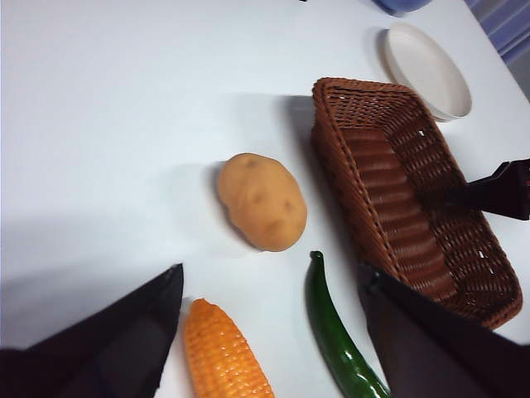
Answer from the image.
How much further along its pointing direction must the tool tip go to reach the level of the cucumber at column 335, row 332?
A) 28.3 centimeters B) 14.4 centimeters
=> B
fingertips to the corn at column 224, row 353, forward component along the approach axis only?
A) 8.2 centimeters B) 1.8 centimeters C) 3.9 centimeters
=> A
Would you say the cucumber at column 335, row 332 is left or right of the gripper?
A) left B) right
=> B
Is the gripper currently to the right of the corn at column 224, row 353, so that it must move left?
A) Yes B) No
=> A
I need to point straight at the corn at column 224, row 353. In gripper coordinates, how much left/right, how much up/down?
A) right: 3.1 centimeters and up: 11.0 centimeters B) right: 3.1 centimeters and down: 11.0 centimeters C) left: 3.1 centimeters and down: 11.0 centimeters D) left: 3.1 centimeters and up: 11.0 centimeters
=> C
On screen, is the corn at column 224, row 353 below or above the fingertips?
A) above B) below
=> B
